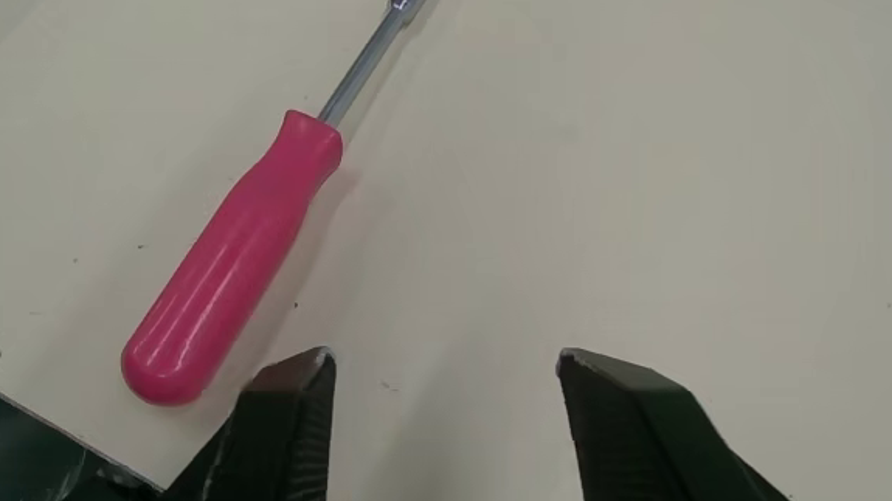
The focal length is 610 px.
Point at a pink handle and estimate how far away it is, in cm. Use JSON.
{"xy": [176, 351], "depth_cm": 13.6}
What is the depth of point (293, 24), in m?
0.184
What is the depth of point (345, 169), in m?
0.172
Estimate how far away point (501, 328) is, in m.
0.163
